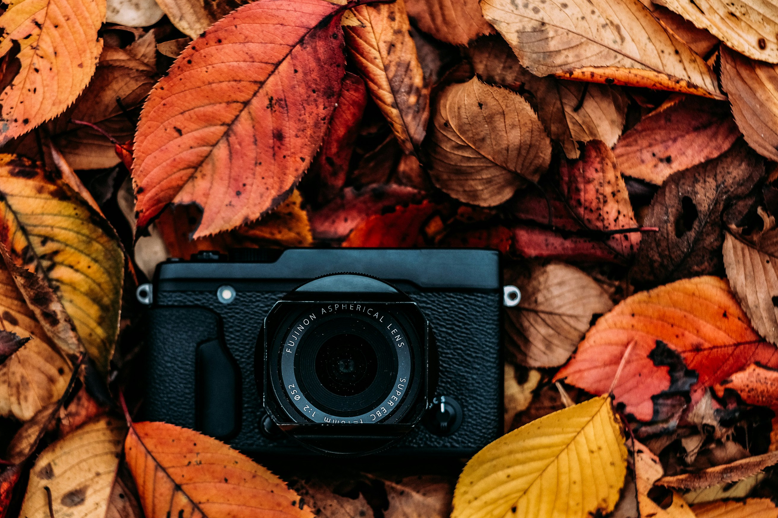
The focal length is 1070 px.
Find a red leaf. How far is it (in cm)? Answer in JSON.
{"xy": [241, 113], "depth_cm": 34.3}
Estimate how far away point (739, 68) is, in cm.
36.7
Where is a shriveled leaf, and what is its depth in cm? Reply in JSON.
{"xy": [593, 33], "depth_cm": 35.7}
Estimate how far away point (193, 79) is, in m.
0.34
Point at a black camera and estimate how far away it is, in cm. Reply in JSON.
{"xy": [330, 349], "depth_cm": 34.7}
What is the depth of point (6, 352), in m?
0.36
